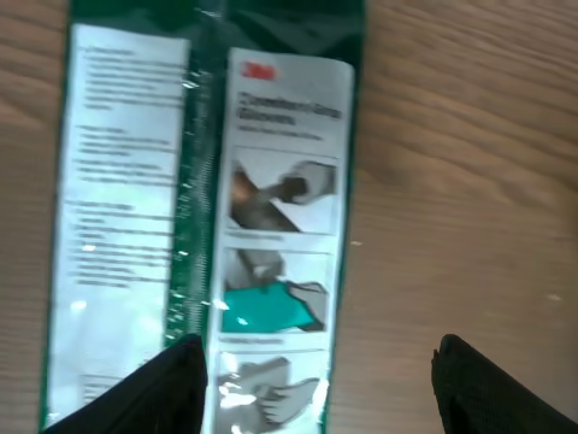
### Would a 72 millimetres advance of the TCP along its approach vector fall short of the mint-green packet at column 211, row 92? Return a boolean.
True

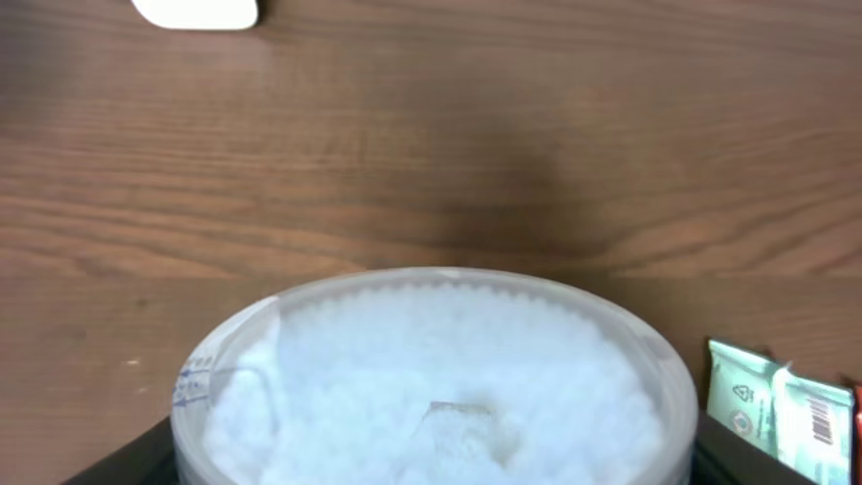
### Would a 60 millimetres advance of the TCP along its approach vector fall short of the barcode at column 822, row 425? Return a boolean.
True

